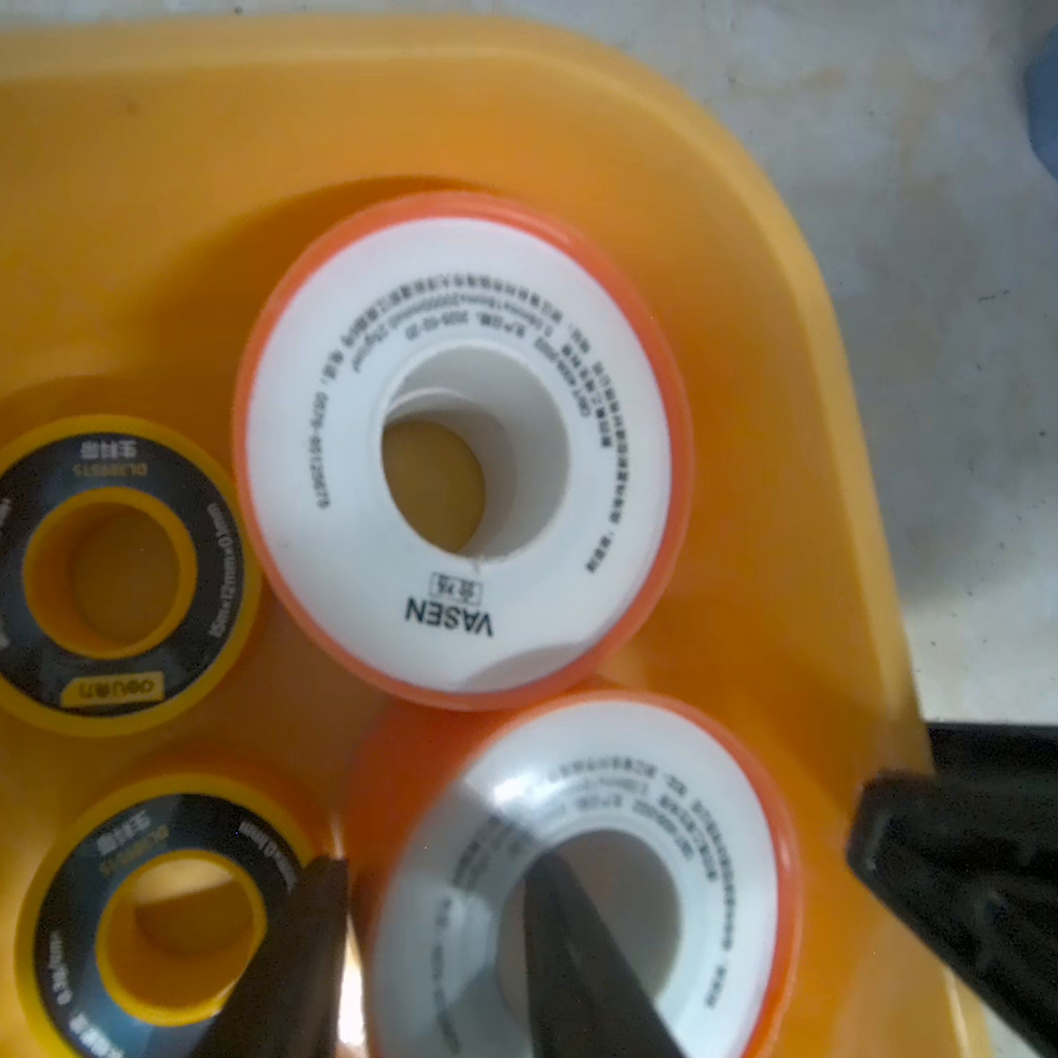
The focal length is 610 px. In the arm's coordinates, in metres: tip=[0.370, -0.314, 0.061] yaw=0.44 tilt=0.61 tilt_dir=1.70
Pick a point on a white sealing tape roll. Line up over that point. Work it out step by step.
White sealing tape roll: at (713, 842)
Spot straight below the gripper: (449, 884)
Error right in the image ≈ 0.038 m
Error up in the image ≈ 0.008 m
Image right, in the arm's axes = (cos(yaw), sin(yaw)) = (cos(0.44), sin(0.44)) = (0.905, 0.426)
Image up, in the arm's axes = (-sin(yaw), cos(yaw)) = (-0.426, 0.905)
Move = error right * image right + error up * image up = 0.038 * (0.905, 0.426) + 0.008 * (-0.426, 0.905) = (0.031, 0.023) m
Goal = tip + move = (0.370, -0.314) + (0.031, 0.023) = (0.401, -0.291) m
Distance to move = sqrt(0.031^2 + 0.023^2) = 0.039 m
Lined up before moving (within 0.02 m)? 0.039 >= 0.02, so no
